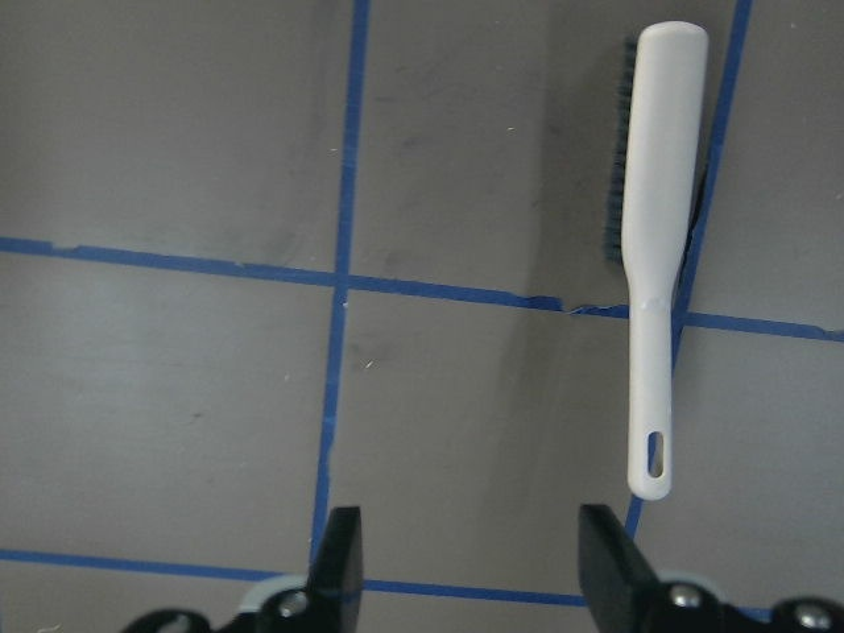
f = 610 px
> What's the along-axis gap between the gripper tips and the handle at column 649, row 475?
Around 20.7 centimeters.
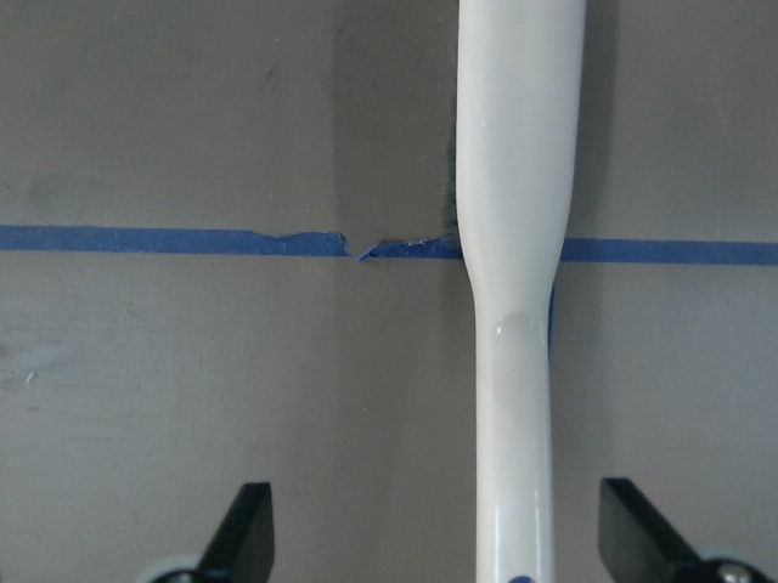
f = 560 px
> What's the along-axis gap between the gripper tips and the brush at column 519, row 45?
Around 2.5 centimeters.
